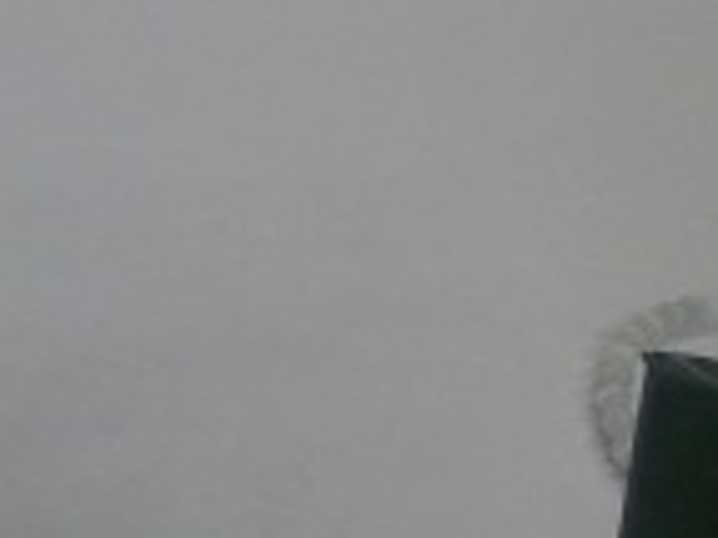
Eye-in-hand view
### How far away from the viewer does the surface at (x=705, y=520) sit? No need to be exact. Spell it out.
Ninety-six millimetres

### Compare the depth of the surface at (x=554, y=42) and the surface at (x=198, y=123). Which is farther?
The surface at (x=554, y=42)

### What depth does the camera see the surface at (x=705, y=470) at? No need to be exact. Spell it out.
Ninety-seven millimetres

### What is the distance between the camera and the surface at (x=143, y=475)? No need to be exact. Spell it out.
One hundred sixty-five millimetres

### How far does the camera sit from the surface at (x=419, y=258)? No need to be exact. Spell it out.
Two hundred twenty-one millimetres

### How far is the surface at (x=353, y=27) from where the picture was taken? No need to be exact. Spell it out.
Two hundred seventy-six millimetres

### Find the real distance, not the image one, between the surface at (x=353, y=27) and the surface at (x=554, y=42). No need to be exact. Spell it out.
Fifty-three millimetres

